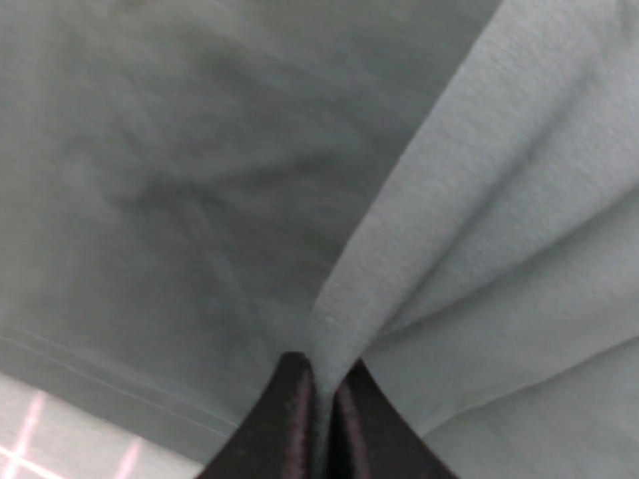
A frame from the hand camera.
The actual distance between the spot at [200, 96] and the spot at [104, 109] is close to 1.2 in.
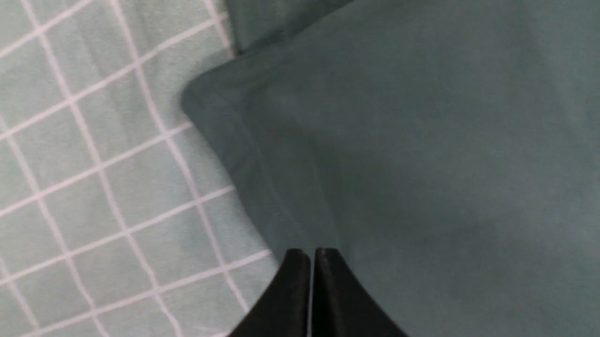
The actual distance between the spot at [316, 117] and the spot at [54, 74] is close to 5.6 in.
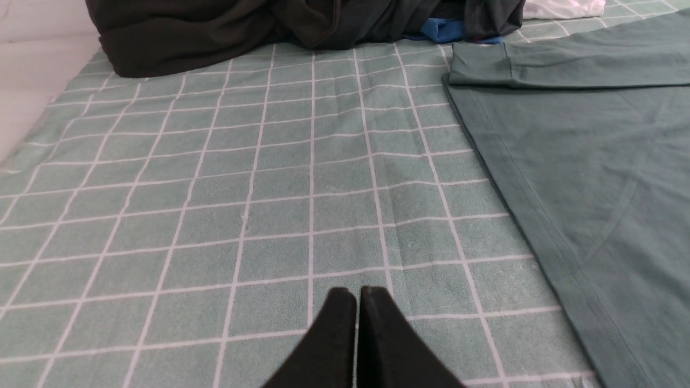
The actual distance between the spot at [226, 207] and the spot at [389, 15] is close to 12.4 in.
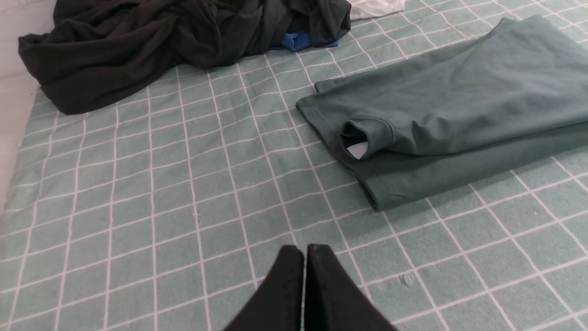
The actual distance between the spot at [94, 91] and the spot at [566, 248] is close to 24.4 in.
